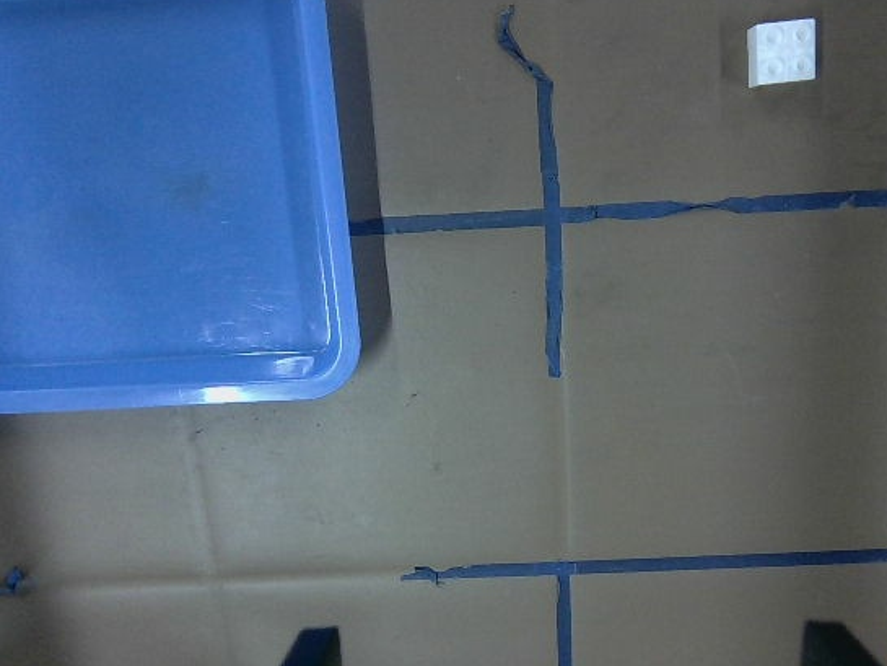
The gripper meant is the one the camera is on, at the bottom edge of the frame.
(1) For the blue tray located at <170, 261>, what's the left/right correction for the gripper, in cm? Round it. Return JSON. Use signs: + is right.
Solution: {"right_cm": -23}
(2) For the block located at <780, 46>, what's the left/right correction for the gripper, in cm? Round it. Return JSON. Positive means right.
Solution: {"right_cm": 13}
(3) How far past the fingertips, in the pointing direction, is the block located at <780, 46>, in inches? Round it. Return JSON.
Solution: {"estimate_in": 11}
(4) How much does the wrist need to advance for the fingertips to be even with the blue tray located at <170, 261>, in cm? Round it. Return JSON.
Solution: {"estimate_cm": 32}
